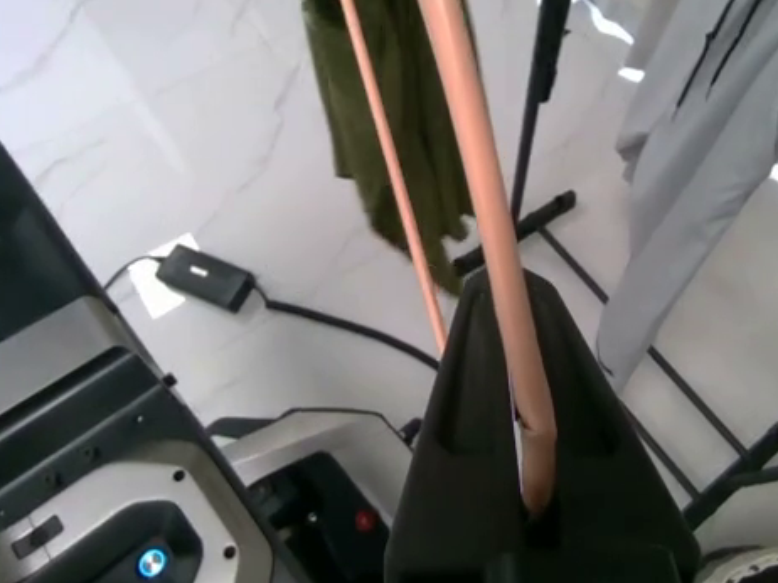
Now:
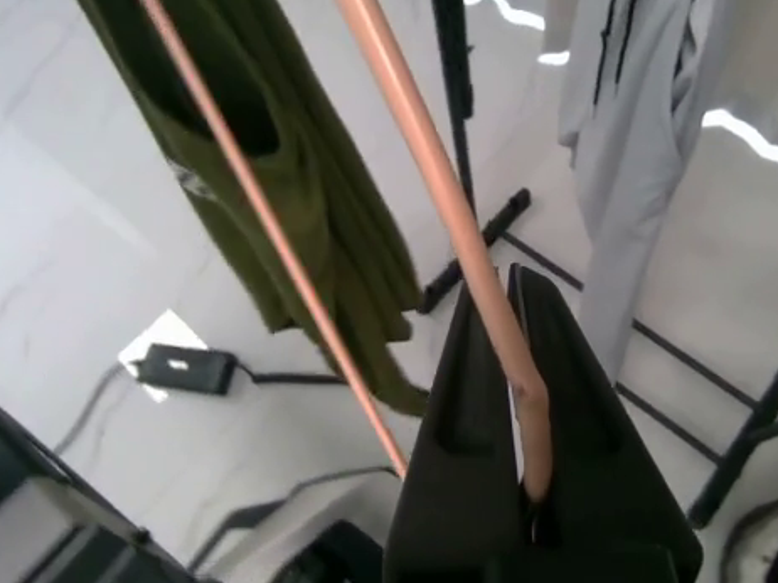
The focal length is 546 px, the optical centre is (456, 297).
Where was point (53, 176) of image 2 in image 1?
[121, 64]
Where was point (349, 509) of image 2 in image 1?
[334, 443]
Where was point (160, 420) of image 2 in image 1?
[169, 321]
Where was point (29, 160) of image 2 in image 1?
[102, 44]
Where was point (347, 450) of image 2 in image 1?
[340, 394]
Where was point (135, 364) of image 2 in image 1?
[158, 261]
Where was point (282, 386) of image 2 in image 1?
[291, 317]
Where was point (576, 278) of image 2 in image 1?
[603, 290]
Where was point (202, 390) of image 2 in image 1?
[216, 302]
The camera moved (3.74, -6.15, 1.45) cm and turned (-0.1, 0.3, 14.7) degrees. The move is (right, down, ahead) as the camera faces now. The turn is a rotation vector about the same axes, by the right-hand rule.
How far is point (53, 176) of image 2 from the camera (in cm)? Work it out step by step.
Match in image 1: (121, 64)
Lens distortion: small
Without the rotation = (121, 64) rotated by (0.1, -0.3, -14.7) degrees = (68, 155)
Parallax in y = 155 − 176 = -21 px
Pixels from centre = 155 − 297 = -142 px
Depth = (focal length × move down − pixels from centre × move ahead) ÷ parallax = (546 × (-6.15) − (-142) × 1.45) ÷ (-21) = (-3357.9 − (-205.9)) ÷ (-21) = -3152 ÷ (-21) = 150.1 cm
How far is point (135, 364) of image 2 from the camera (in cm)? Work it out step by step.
Match in image 1: (158, 261)
Lens distortion: small
Without the rotation = (158, 261) rotated by (0.1, -0.3, -14.7) degrees = (155, 337)
Parallax in y = 337 − 364 = -27 px
Pixels from centre = 337 − 297 = 40 px
Depth = (focal length × move down − pixels from centre × move ahead) ÷ parallax = (546 × (-6.15) − 40 × 1.45) ÷ (-27) = (-3357.9 − 58) ÷ (-27) = -3415.9 ÷ (-27) = 126.5 cm
